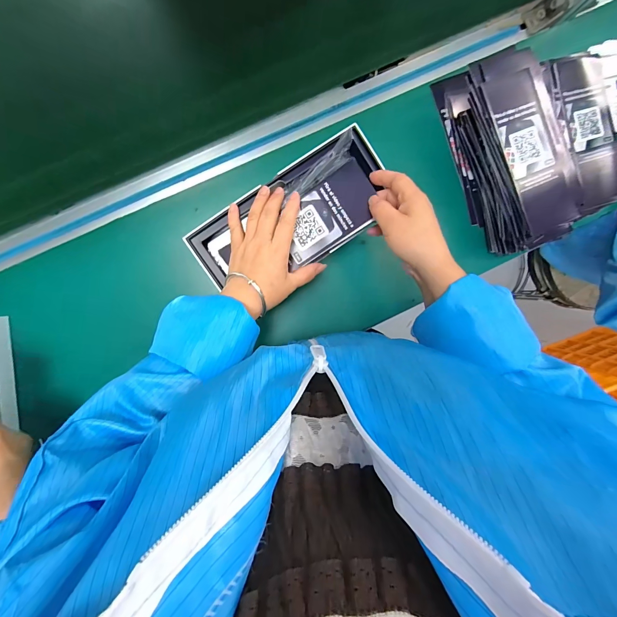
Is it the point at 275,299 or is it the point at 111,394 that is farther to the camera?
the point at 275,299

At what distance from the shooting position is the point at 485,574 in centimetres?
10.4

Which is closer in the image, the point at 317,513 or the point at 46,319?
the point at 317,513

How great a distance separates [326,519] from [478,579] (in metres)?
0.060

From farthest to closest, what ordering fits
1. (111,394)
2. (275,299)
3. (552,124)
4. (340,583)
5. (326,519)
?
(552,124) → (275,299) → (111,394) → (326,519) → (340,583)

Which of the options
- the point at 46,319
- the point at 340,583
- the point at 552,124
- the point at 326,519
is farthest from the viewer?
the point at 46,319

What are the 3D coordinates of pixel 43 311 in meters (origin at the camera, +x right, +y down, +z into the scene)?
(-0.389, 0.004, 0.457)

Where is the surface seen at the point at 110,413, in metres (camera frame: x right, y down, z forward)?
(-0.179, 0.095, 0.280)

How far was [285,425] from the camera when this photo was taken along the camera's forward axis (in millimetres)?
159

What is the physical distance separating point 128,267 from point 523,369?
53.0 centimetres

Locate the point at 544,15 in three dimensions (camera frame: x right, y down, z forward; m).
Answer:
(0.348, -0.432, 0.459)

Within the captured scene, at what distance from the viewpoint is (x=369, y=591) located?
11.3cm

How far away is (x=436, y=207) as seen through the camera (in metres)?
0.497

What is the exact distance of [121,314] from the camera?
498mm

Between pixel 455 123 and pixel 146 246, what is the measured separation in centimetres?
50.6

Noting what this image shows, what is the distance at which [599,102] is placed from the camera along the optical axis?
1.462ft

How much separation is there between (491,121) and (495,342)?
288 millimetres

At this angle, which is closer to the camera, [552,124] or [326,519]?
[326,519]

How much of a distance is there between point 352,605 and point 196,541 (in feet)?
0.205

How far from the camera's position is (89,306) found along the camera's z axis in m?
0.480

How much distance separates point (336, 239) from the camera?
38.0 centimetres

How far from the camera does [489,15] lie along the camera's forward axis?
0.490 meters

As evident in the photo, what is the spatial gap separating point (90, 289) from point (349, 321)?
0.404 m
